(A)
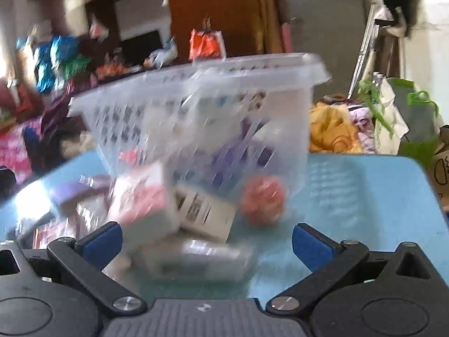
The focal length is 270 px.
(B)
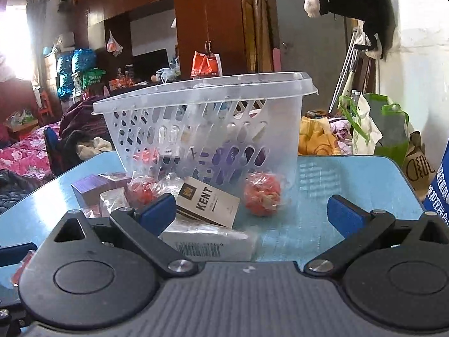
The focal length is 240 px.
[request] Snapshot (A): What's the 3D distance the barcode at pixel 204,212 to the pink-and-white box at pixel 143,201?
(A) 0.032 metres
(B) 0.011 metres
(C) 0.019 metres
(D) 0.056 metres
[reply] (D) 0.056 metres
